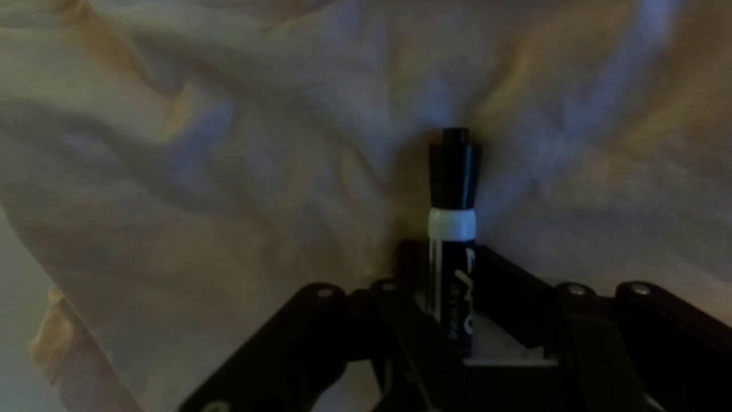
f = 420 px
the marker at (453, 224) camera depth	14.7 centimetres
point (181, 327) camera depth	21.0 centimetres
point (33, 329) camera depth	27.6 centimetres
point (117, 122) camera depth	19.2 centimetres
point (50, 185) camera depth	20.6 centimetres
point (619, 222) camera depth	14.5 centimetres
